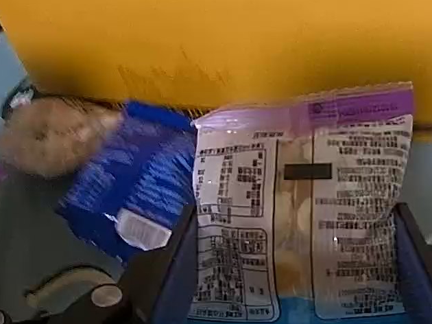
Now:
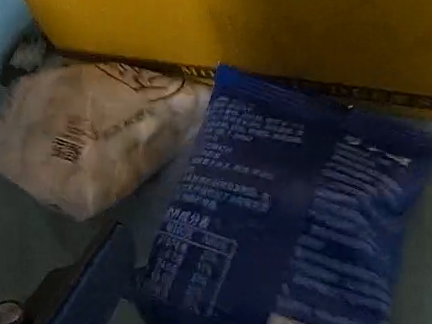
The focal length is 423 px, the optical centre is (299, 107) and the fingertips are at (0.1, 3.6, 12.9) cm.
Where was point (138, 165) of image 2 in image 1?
[79, 153]
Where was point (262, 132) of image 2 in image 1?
[140, 131]
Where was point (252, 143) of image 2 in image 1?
[132, 134]
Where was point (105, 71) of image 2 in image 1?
[66, 102]
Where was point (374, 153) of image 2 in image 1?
[193, 138]
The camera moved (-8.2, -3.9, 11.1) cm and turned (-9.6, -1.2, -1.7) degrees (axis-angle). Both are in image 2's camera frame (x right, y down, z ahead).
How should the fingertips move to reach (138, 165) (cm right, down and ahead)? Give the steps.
Same point in image 1: (79, 153)
Lens distortion: noticeable, but triangulation still works here
With the camera's turn undone = (79, 153) rotated by (9.6, 1.2, 1.7) degrees = (91, 75)
Parallax in y = 75 - 165 = -90 px
Pixels from centre = 75 - 107 = -32 px
Depth = (focal length * move down - pixels from centre * move ahead) / parallax = (423 * (-3.9) - (-32) * 11.1) / (-90) = (-1649.7 - (-355.2)) / (-90) = -1294.5 / (-90) = 14.4 cm
Right of the camera: about -5.8 cm
Down from the camera: about 2.1 cm
Offset = (right, down, depth) - fingertips = (-5.8, 2.1, 14.4) - (0.1, 3.6, 12.9) = (-5.9, -1.5, 1.5) cm
Is that point where the fingertips would close? no
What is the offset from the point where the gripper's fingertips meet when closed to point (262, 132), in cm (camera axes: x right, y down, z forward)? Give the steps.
Same point in image 1: (140, 131)
Lens distortion: too large to triangulate
Depth by eye: about 14.5 cm
Right of the camera = (x - centre x) * depth / focal length = (262 - 299) * 14.5 / 423 = -1.3 cm
Down from the camera = (y - centre y) * depth / focal length = (132 - 107) * 14.5 / 423 = 0.9 cm
Offset = (right, down, depth) - fingertips = (-1.3, 0.9, 14.5) - (0.1, 3.6, 12.9) = (-1.4, -2.7, 1.6) cm
Is that point where the fingertips would close? no
